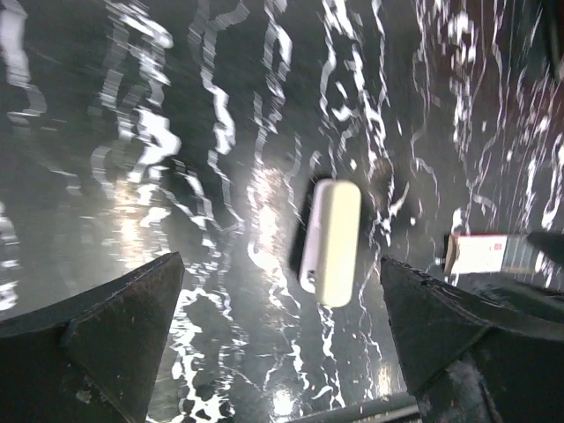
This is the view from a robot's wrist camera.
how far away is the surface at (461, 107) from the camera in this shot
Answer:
Approximately 0.35 meters
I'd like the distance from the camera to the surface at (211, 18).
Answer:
Approximately 0.27 meters
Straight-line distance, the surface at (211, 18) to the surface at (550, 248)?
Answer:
Approximately 0.33 meters
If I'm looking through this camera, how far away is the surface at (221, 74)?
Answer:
Approximately 0.28 meters
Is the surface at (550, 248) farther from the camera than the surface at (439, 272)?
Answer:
No
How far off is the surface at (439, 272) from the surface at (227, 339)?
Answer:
Approximately 0.23 meters
